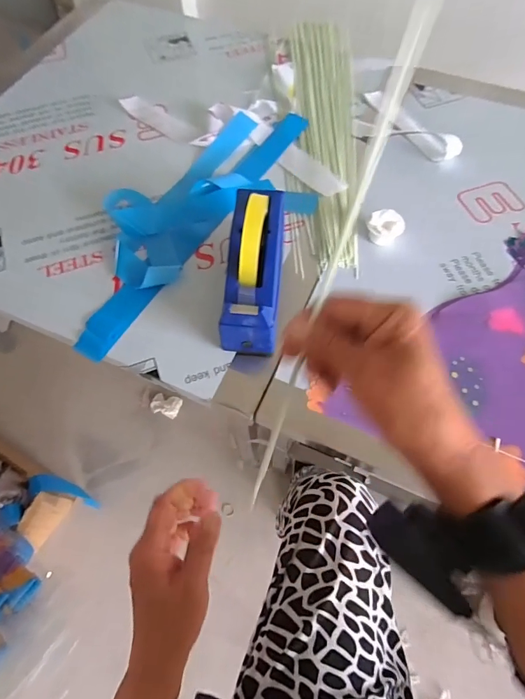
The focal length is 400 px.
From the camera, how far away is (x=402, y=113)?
0.733 metres

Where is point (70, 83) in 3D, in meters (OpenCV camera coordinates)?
(-0.380, -0.527, 0.798)

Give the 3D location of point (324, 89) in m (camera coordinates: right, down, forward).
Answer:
(0.119, -0.498, 0.770)

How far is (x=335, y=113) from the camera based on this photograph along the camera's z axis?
2.440 ft

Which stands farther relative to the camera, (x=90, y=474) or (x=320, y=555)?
(x=90, y=474)

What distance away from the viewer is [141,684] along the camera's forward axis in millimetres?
276

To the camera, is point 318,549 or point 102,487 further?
point 102,487

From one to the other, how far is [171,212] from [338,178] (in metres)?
0.278

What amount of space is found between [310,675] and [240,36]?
3.518ft

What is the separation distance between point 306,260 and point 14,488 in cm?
67.1

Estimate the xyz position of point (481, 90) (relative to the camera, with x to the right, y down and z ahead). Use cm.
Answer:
(42.2, -49.9, 77.7)

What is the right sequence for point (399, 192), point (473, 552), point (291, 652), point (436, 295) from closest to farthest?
point (473, 552), point (291, 652), point (436, 295), point (399, 192)

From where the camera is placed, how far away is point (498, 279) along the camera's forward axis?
1.910 feet

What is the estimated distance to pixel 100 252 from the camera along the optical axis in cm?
62.1

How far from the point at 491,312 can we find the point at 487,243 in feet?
0.418

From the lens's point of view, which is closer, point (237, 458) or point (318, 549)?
point (318, 549)

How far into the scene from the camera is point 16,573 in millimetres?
584

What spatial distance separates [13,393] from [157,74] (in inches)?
33.36

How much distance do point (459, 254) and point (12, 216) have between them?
704 mm

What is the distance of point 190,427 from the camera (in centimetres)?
93.6

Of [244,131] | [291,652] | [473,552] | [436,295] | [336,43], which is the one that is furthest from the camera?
[336,43]

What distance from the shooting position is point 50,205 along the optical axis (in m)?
0.658

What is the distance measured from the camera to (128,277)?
0.592 m
